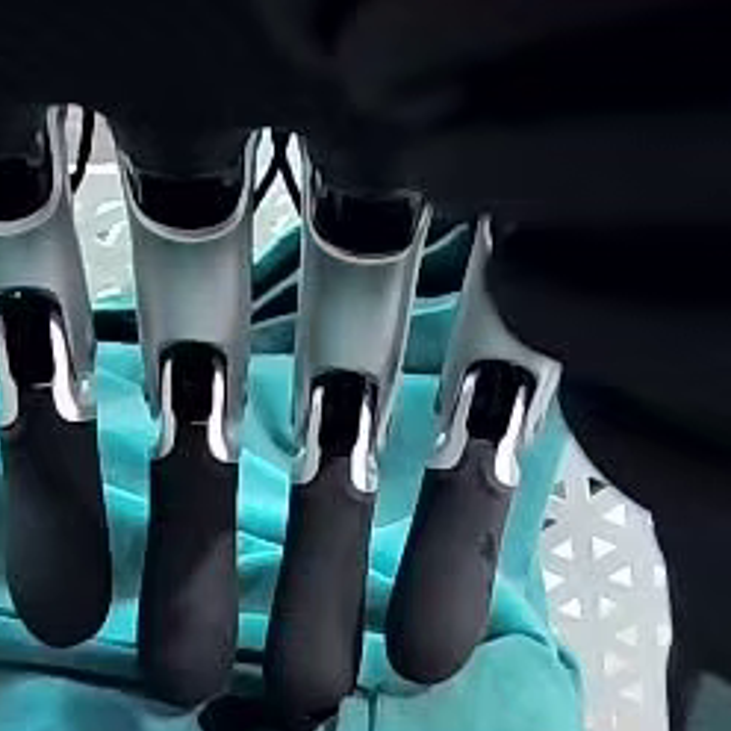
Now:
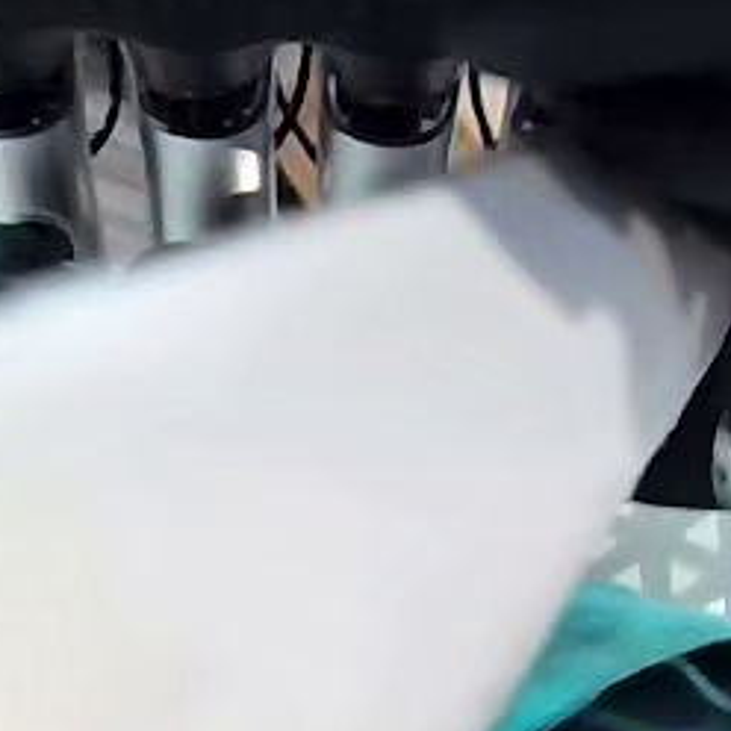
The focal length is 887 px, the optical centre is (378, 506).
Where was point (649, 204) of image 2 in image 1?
moved
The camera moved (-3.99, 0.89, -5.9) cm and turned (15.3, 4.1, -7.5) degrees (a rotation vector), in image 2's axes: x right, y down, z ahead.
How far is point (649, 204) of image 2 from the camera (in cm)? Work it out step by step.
Same point in image 1: it moved, so can't triangulate
Estimated depth ≈ 7.5 cm
